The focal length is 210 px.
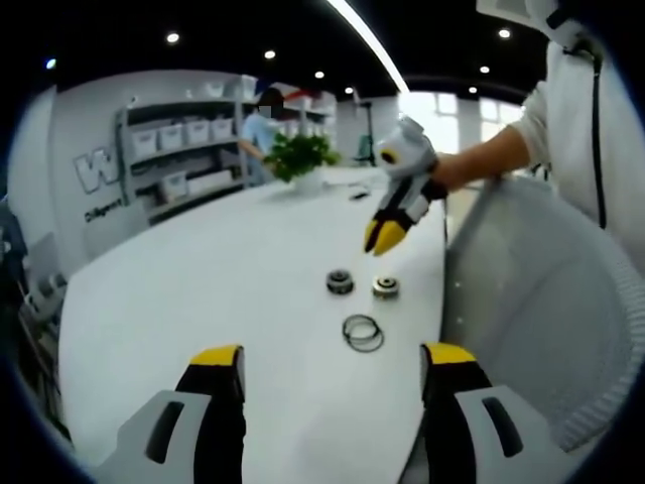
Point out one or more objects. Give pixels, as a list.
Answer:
- rings (363, 331)

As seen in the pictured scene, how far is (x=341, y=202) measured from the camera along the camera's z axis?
816 mm

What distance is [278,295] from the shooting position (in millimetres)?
320

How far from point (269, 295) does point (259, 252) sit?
0.543 ft

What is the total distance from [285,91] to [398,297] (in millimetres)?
4549

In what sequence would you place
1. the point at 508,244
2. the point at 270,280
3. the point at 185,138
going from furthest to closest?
the point at 185,138 → the point at 270,280 → the point at 508,244

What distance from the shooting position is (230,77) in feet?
7.449

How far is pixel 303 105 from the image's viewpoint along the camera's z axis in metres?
3.240

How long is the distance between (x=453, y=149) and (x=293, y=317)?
5.567 metres

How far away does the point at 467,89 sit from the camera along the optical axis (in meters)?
3.256

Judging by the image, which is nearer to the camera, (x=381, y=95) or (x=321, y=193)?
(x=321, y=193)

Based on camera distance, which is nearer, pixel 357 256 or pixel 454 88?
pixel 357 256

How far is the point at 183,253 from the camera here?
48.8cm

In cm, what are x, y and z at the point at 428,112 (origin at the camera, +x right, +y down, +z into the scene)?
(250.8, -337.7, 412.0)

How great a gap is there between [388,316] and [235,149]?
129.10 inches

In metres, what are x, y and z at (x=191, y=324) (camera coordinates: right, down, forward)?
(-0.203, 0.114, 0.258)

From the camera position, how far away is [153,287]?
1.122 ft

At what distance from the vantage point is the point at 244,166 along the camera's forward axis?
2.411m
